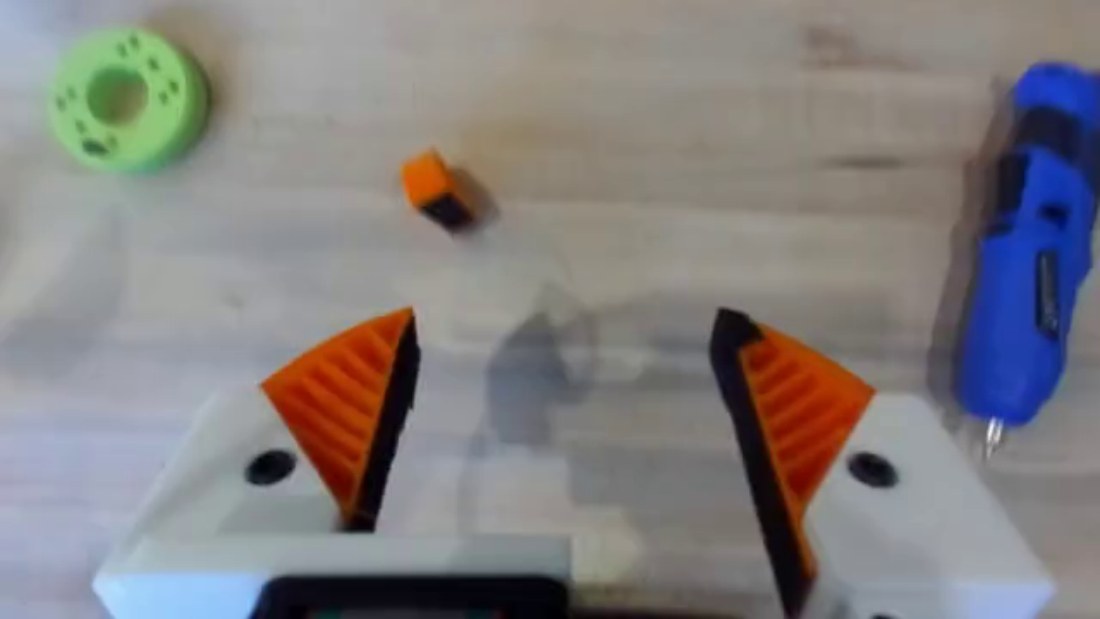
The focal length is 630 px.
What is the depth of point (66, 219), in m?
0.388
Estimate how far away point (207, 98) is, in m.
0.386
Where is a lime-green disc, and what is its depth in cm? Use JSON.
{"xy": [128, 97], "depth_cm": 38.6}
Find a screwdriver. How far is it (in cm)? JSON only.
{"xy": [1037, 238], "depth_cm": 33.0}
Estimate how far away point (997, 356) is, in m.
0.330
